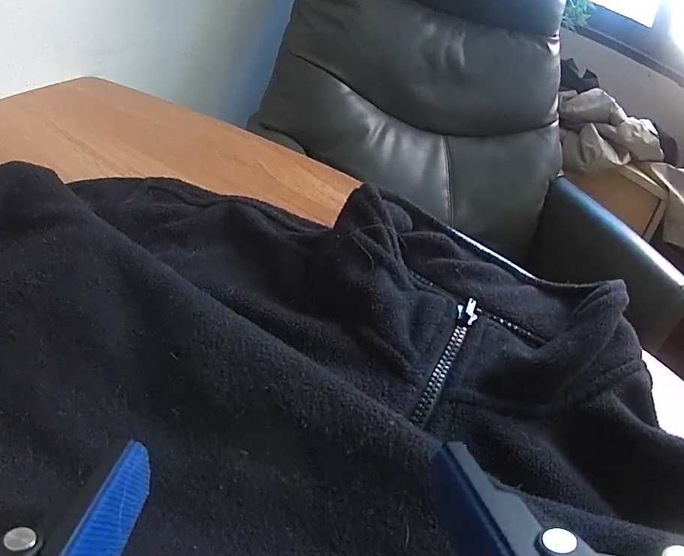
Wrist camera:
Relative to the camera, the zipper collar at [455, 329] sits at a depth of 8.9 in.
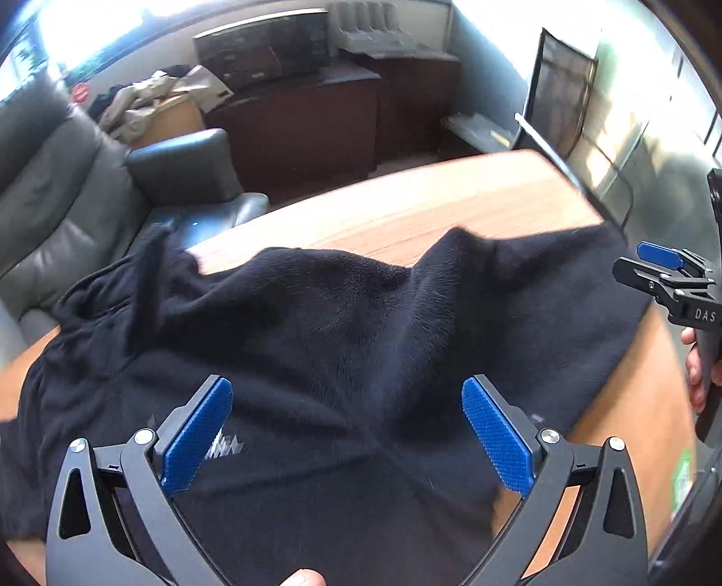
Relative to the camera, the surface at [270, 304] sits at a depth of 8.6 in.
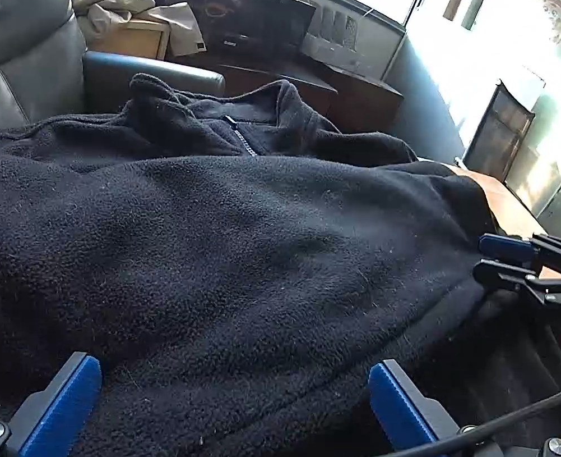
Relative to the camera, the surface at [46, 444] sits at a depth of 2.3 in.
